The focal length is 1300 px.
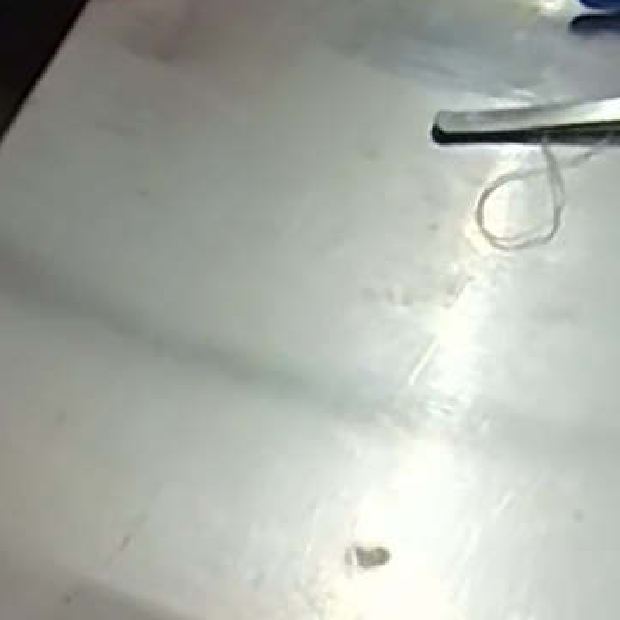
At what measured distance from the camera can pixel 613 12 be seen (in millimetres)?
469

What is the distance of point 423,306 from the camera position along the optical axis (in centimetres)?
37.2

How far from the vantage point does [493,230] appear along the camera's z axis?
395 mm

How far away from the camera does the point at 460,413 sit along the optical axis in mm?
353
